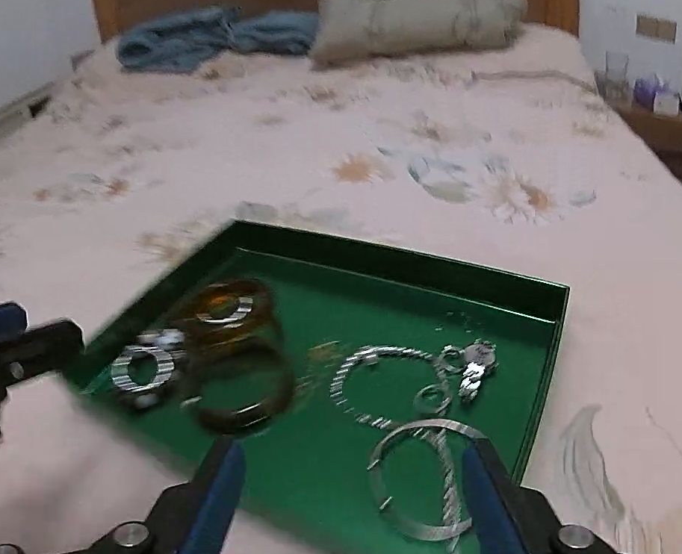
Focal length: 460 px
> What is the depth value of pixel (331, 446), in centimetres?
25.1 cm.
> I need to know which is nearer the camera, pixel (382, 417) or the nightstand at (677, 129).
pixel (382, 417)
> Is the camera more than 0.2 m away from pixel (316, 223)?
Yes.
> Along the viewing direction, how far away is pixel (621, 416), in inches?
Estimated at 9.1 in.
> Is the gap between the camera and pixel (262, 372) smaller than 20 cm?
No.
